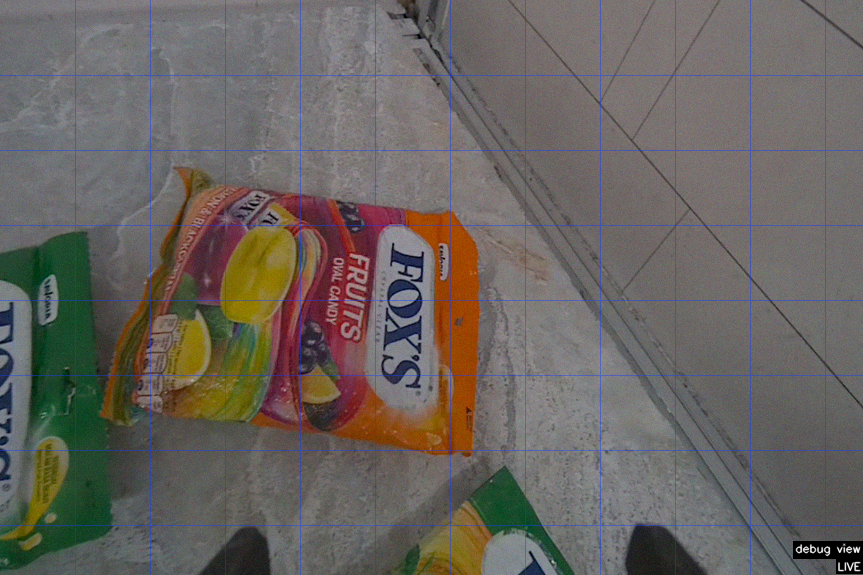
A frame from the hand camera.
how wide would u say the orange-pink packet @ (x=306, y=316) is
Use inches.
about 4.5in
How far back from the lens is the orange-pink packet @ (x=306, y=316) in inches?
about 10.2in
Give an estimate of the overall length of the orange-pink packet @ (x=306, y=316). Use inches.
about 6.3in
